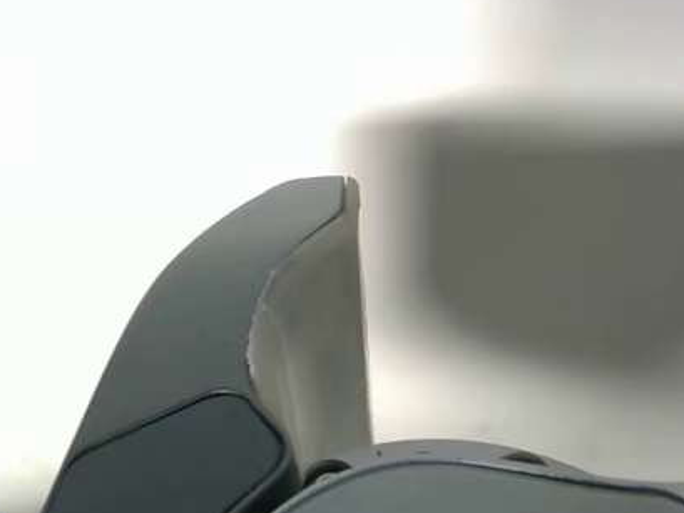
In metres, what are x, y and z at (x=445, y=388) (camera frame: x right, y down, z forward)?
(0.037, 0.048, 0.236)

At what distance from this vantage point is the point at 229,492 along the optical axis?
6.4cm

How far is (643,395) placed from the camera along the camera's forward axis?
0.730 feet

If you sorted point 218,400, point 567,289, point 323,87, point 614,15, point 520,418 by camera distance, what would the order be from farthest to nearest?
point 520,418 → point 567,289 → point 323,87 → point 614,15 → point 218,400

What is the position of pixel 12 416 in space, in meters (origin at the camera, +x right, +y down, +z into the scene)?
(-0.145, 0.071, 0.289)

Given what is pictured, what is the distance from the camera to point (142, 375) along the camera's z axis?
3.08 inches

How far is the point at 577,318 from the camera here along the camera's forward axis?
209 millimetres

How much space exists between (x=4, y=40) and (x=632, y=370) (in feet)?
0.731

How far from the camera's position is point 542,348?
0.717 ft

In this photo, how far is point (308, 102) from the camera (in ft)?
0.605

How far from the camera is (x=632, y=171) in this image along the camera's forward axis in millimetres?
179

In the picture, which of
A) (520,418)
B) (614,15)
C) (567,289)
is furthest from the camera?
(520,418)

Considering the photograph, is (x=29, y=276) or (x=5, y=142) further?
(x=29, y=276)

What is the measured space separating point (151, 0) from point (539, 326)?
15.4 centimetres

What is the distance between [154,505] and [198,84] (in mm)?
145

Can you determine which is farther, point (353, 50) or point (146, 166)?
point (146, 166)

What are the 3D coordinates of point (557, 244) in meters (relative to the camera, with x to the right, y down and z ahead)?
(0.065, -0.004, 0.196)

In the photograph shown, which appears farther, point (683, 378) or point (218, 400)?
point (683, 378)

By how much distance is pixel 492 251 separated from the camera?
0.660ft

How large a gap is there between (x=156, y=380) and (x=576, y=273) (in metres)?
0.155

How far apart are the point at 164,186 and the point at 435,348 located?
106mm

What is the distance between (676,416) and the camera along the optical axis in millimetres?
225

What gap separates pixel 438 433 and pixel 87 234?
0.483ft
